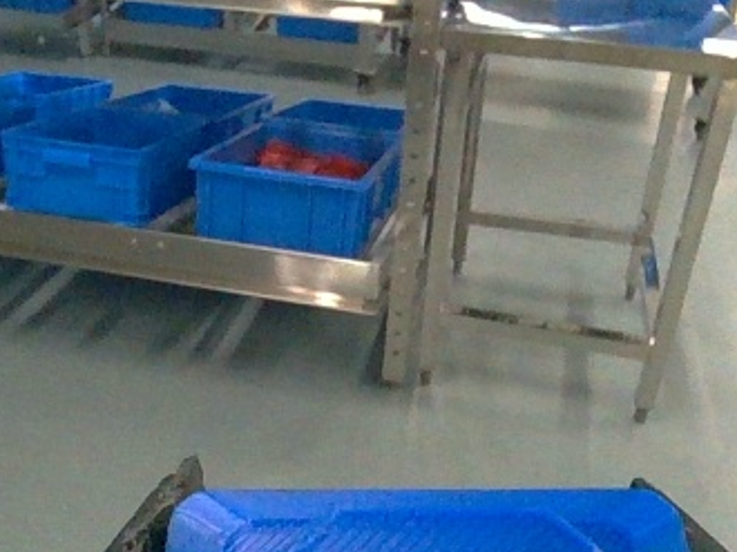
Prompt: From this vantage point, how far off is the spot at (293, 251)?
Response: The spot at (293, 251) appears at a camera distance of 1.76 meters.

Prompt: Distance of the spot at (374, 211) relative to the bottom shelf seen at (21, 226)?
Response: distance from the bottom shelf seen at (21, 226) to the spot at (374, 211) is roughly 0.73 meters

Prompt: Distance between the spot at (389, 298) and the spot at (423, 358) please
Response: The Euclidean distance from the spot at (389, 298) to the spot at (423, 358) measures 0.19 meters.

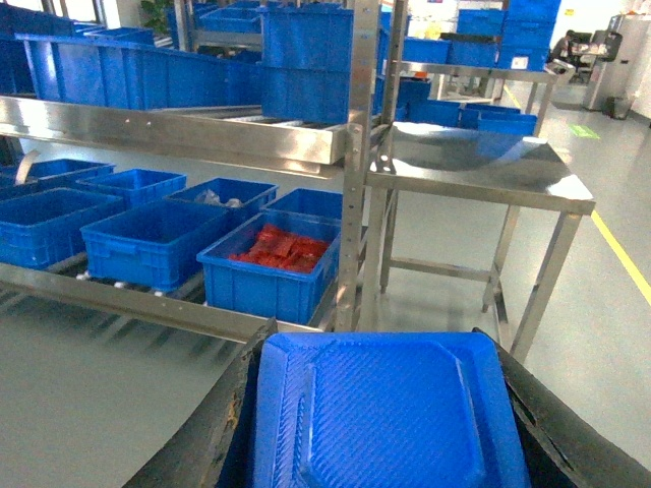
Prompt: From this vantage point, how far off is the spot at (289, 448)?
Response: The spot at (289, 448) appears at a camera distance of 0.06 meters.

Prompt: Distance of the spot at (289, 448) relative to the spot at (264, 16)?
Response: distance from the spot at (264, 16) to the spot at (289, 448) is roughly 1.41 meters

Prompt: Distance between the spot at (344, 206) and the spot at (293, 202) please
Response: The Euclidean distance from the spot at (344, 206) to the spot at (293, 202) measures 0.89 meters.

